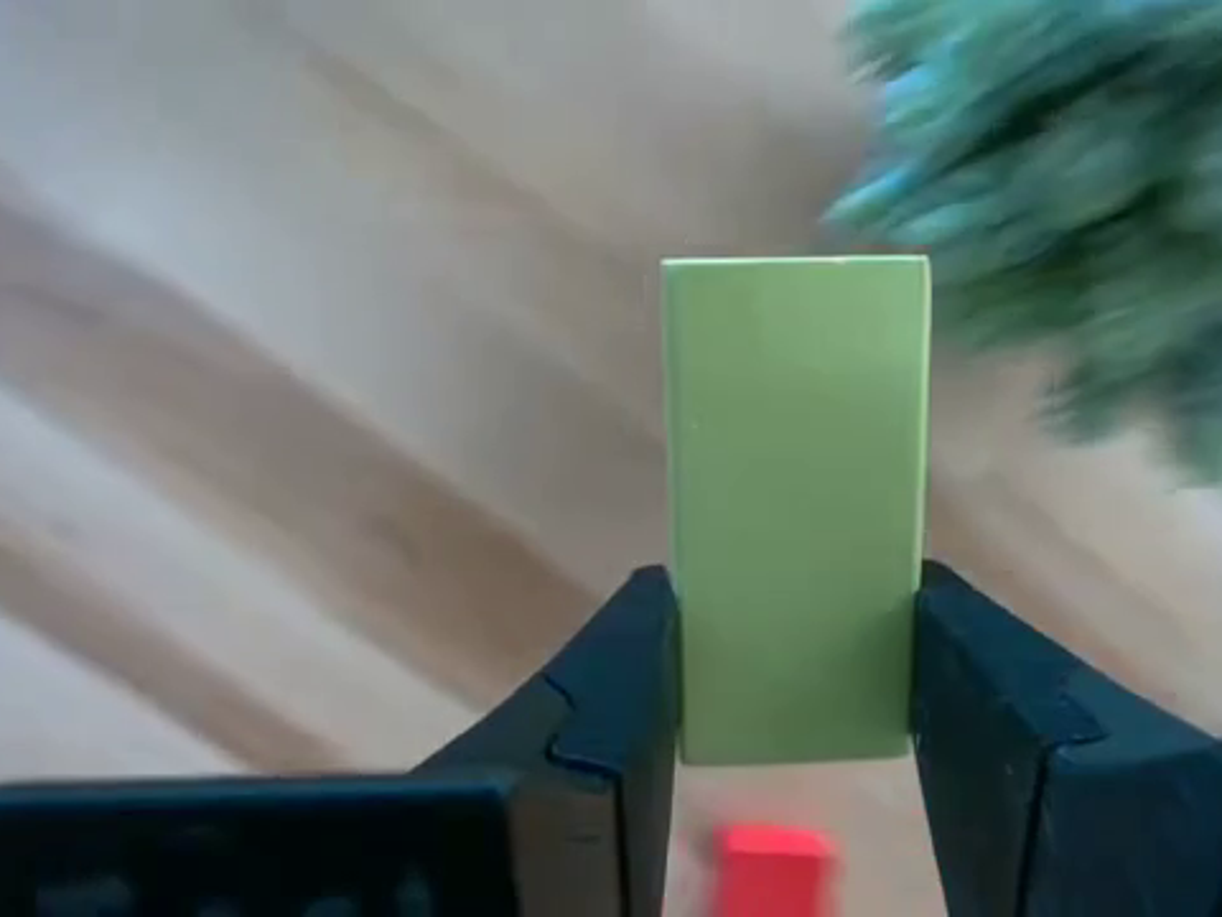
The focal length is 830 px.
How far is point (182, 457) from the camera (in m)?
0.206
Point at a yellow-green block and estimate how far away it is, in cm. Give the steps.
Position in the image: (798, 332)
Edges: (796, 261), (796, 760)
Size in the image = 760 − 261 = 499 px
Actual size ≈ 5.7 cm
Depth = focal length × actual size ÷ size in the image = 830 × 5.7 ÷ 499 = 9.5 cm
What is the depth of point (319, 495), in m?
0.212
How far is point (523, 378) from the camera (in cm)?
21.9
